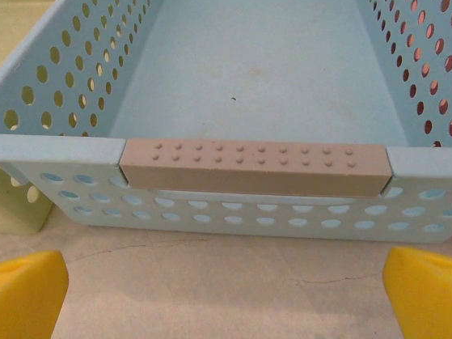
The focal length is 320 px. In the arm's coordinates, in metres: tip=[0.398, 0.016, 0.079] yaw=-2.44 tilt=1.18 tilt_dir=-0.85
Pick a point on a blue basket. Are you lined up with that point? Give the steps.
Blue basket: pixel (255, 169)
Where the gripper would land if lowered vertically: (233, 320)
Offset right in the image ≈ 0.010 m
Offset up in the image ≈ 0.020 m
Image right, in the arm's axes = (cos(yaw), sin(yaw)) = (cos(-2.44), sin(-2.44)) = (-0.764, -0.645)
Image up, in the arm's axes = (-sin(yaw), cos(yaw)) = (0.645, -0.764)
Move = offset right * image right + offset up * image up = 0.010 * (-0.764, -0.645) + 0.020 * (0.645, -0.764) = (0.005, -0.022) m
New position = tip + move = (0.398, 0.016) + (0.005, -0.022) = (0.403, -0.006) m
Distance to move = sqrt(0.005^2 + (-0.022)^2) = 0.023 m
Lined up (within 0.02 m)? 0.023 >= 0.02, so no
